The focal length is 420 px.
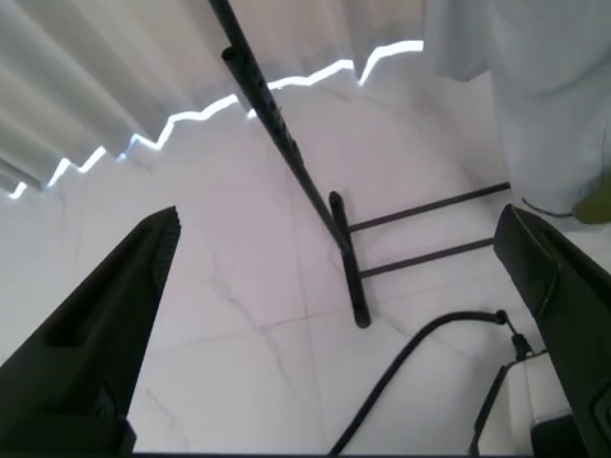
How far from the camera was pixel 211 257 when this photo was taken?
1290 mm

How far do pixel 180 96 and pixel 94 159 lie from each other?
1.438ft

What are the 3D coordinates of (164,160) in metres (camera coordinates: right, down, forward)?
(-0.512, -0.247, 1.507)

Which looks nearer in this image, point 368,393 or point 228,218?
point 368,393

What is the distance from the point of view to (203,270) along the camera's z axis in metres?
1.282

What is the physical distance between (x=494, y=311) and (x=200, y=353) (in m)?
0.789

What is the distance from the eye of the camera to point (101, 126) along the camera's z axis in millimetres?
1480

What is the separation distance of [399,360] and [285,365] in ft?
0.963

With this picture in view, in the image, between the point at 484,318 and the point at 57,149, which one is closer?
the point at 484,318

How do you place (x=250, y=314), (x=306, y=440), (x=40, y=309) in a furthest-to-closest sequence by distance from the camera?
(x=40, y=309) > (x=250, y=314) > (x=306, y=440)

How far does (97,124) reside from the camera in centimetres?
146.7

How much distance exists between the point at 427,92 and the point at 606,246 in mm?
676

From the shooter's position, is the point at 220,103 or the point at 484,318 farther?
the point at 220,103

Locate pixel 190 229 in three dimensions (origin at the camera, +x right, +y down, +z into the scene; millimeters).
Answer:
(-372, 3, 1340)

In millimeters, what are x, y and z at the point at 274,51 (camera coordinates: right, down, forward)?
(-105, -594, 1387)

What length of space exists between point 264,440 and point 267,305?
1.129ft

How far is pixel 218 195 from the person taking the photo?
4.536 ft

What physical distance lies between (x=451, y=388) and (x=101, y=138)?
1403mm

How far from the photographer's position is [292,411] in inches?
40.94

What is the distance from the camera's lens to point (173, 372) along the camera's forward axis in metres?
1.168

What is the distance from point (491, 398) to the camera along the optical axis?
737mm

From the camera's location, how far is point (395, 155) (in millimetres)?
1270

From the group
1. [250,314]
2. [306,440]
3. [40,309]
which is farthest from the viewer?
[40,309]
